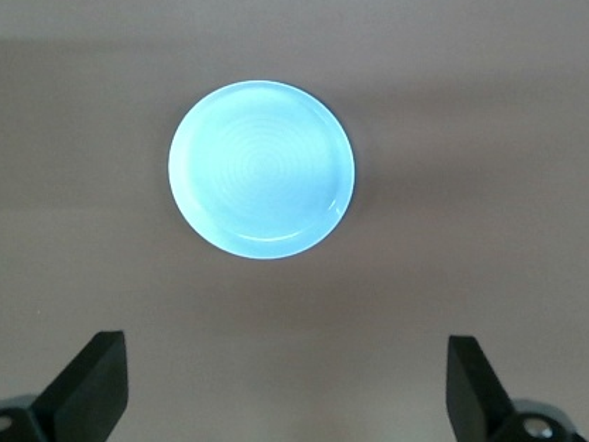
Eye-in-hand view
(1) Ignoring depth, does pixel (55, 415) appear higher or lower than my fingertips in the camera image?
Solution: lower
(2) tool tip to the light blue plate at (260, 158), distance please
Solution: 0.402 meters
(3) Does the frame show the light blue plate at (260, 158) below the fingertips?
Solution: no
